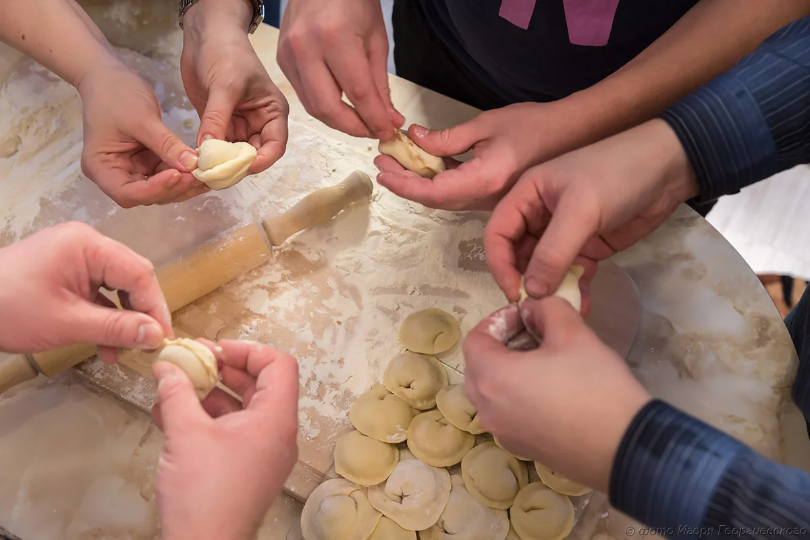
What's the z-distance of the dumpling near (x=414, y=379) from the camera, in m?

Somewhere near 0.58 m.

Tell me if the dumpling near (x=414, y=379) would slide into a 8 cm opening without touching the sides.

Yes

